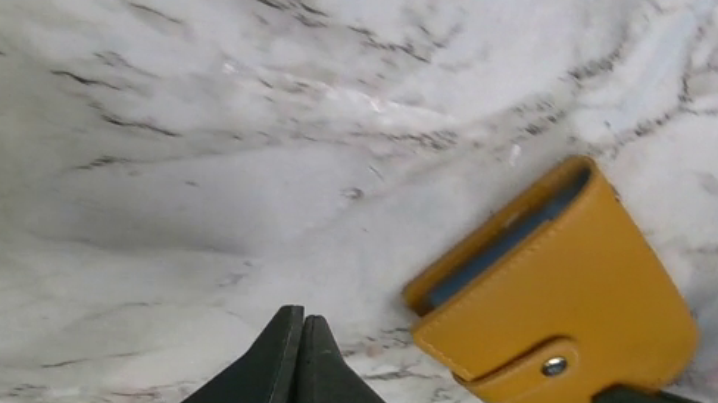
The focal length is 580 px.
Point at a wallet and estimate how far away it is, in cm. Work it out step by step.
Position in the image: (552, 308)
Edges: (461, 381), (649, 249)
Size in pixels = √((649 - 461)² + (381 - 249)²) = 230 px
True size ≈ 7.7 cm
Distance from the camera = focal length × true size / size in pixels = 580 × 7.7 / 230 = 19.4 cm
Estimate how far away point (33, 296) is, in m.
0.154
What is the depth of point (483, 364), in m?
0.200
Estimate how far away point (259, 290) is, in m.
0.175
